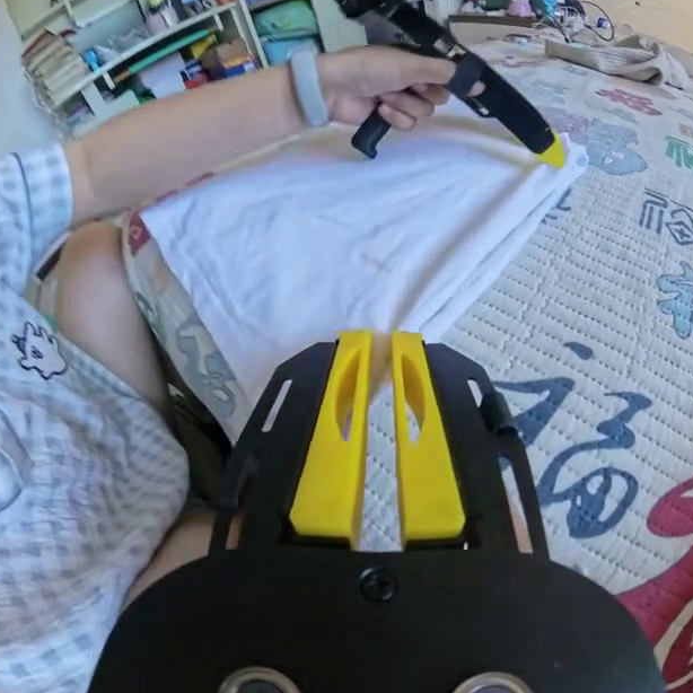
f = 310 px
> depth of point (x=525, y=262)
200 millimetres.
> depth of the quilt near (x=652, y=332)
141 millimetres.
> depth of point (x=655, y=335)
140 millimetres.
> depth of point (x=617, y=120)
267 millimetres.
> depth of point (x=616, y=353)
146 millimetres.
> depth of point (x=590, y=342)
156 millimetres.
